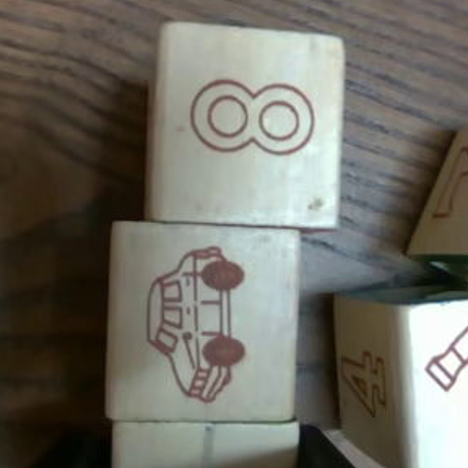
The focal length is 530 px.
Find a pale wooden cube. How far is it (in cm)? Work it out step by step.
Location: (247, 88)
Opposite edges: (241, 223), (250, 30)
Size in pixels = √((250 - 241)² + (223 - 30)²) = 193 px
Physical size ≈ 3.0 cm
Depth = focal length · physical size / size in pixels = 530 · 3.0 / 193 = 8.2 cm
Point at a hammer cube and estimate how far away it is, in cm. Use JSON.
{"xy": [454, 376], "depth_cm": 8.8}
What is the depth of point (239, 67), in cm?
8.2
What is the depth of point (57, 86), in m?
0.110
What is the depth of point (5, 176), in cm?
11.0
